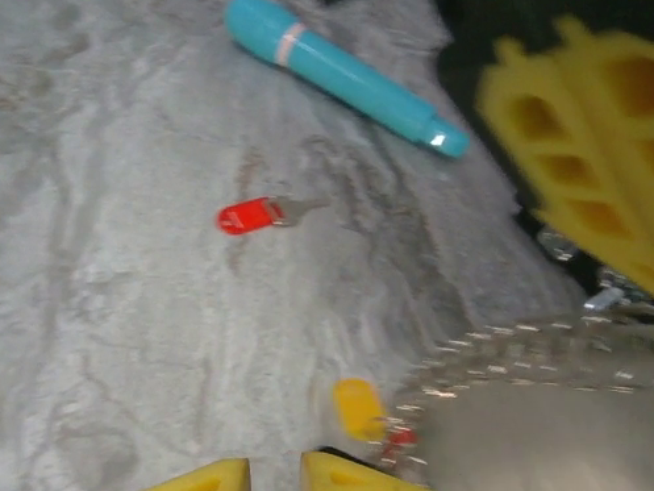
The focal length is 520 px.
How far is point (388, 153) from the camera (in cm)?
41.5
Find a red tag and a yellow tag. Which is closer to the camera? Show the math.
Red tag: at (248, 216), depth ≈ 33.6 cm
Yellow tag: at (358, 407), depth ≈ 26.4 cm
Comparison: 26.4 < 33.6
Closer to the camera: yellow tag
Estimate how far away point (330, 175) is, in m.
0.382
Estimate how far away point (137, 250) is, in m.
0.304
